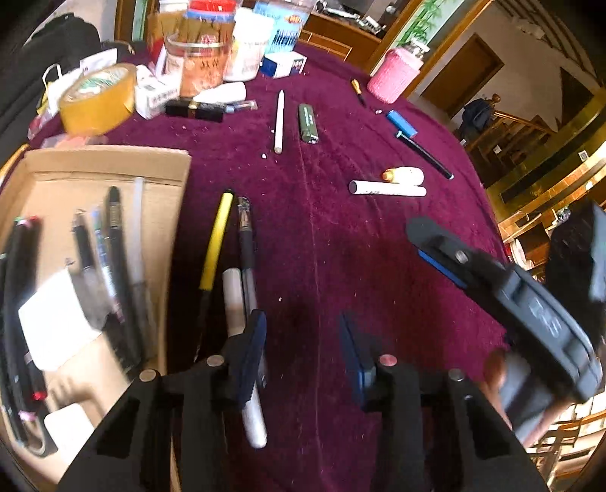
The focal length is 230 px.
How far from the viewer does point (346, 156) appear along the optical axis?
0.901ft

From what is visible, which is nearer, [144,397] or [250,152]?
[144,397]

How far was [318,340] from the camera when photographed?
0.559ft

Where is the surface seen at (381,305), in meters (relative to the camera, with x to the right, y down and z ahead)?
(0.075, 0.048, 0.206)

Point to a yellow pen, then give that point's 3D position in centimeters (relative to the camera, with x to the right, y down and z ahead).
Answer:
[216, 242], at (-6.4, -0.9, 16.6)

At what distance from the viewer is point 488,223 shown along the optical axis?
0.405 m

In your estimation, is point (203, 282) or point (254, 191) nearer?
point (203, 282)

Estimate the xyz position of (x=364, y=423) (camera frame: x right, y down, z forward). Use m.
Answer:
(0.053, 0.142, 0.153)

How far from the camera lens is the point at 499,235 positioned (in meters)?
0.407

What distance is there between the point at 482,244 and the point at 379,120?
31.0 cm

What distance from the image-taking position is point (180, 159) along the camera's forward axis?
5.91 inches

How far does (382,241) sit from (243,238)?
0.145 meters

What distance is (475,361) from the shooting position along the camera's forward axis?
0.229 m

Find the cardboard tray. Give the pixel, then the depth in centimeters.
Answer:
[114, 163], 13.5 centimeters

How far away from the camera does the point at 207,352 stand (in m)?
0.137

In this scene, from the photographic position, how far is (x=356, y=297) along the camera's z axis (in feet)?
0.652

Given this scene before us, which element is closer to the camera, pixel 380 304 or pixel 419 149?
pixel 380 304

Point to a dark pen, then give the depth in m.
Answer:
(246, 242), 0.173 m

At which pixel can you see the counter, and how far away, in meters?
(341,242), 0.216 meters

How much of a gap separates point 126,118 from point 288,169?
21.3cm

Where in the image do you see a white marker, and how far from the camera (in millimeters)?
[234,302], 151 millimeters

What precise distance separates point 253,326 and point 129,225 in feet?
0.433
